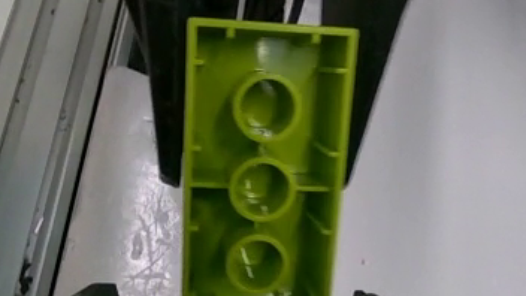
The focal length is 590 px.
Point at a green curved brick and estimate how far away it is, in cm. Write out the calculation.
Pixel: (269, 91)
Endpoints: (184, 176), (341, 185)
Span in pixels = sqrt((341 - 184)^2 + (185 - 176)^2) = 157 px
Real span ≈ 3.2 cm
Depth = focal length * real span / span in pixels = 590 * 3.2 / 157 = 12.0 cm
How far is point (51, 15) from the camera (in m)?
0.394
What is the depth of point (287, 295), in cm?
13.3
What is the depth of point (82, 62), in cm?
39.9
